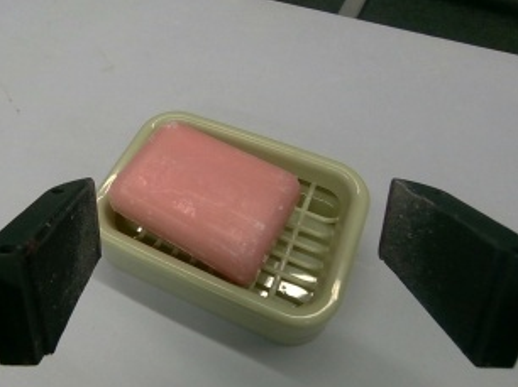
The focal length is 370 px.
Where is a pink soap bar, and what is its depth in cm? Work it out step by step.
Pixel: (200, 191)
Opposite edges: (133, 156), (277, 236)
Size in pixels = sqrt((277 - 133)^2 + (236 - 156)^2) = 165 px
Real size: about 7.5 cm
Depth = focal length * real size / size in pixels = 370 * 7.5 / 165 = 16.8 cm
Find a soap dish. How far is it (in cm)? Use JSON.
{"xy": [283, 308], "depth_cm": 14.8}
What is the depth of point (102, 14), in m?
0.307
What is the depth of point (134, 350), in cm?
17.2
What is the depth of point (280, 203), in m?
0.159
